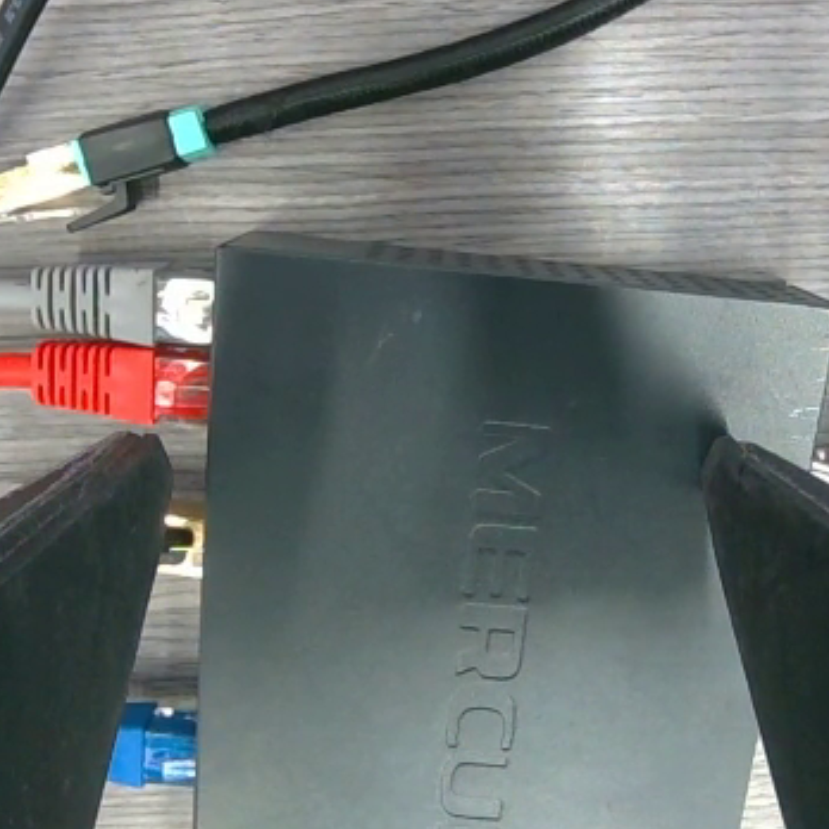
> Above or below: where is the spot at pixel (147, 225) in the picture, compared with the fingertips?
above
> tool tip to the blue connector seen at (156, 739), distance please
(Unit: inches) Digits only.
3.1
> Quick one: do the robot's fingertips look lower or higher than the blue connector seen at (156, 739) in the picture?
higher
